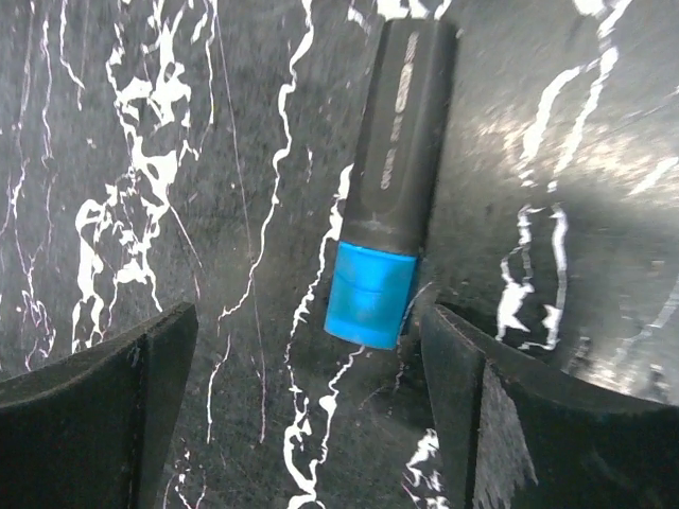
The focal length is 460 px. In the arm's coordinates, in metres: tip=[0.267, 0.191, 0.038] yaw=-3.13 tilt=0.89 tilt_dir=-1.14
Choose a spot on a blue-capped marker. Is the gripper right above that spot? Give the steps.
Blue-capped marker: at (406, 108)
Where the gripper would land: (323, 307)
Offset right in the image ≈ 0.029 m
Offset up in the image ≈ 0.065 m
Image right, in the arm's axes = (cos(yaw), sin(yaw)) = (cos(-3.13), sin(-3.13)) = (-1.000, -0.012)
Image up, in the arm's axes = (-sin(yaw), cos(yaw)) = (0.012, -1.000)
Move = offset right × image right + offset up × image up = 0.029 × (-1.000, -0.012) + 0.065 × (0.012, -1.000) = (-0.028, -0.065) m
Goal = tip + move = (0.267, 0.191) + (-0.028, -0.065) = (0.239, 0.126) m
Distance to move = √((-0.028)² + (-0.065)²) = 0.071 m
Lined up (within 0.02 m)? 0.071 ≥ 0.02, so no
